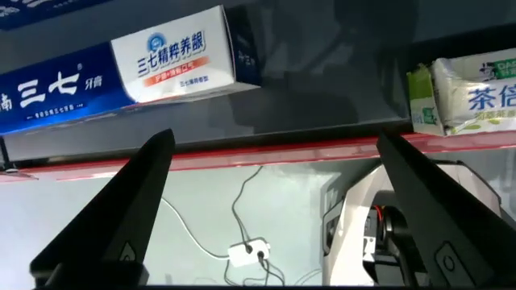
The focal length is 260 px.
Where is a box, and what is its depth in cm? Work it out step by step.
Position in the image: (183, 61)
Edge pixels: (116, 39), (131, 106)
Apparent size = sqrt((131 - 116)^2 + (106 - 39)^2) = 69 px
Real size ≈ 4.0 cm
Depth = focal length * real size / apparent size = 260 * 4.0 / 69 = 15.1 cm
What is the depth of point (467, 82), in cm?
12.1
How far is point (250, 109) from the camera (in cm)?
19.8
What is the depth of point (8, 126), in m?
0.18
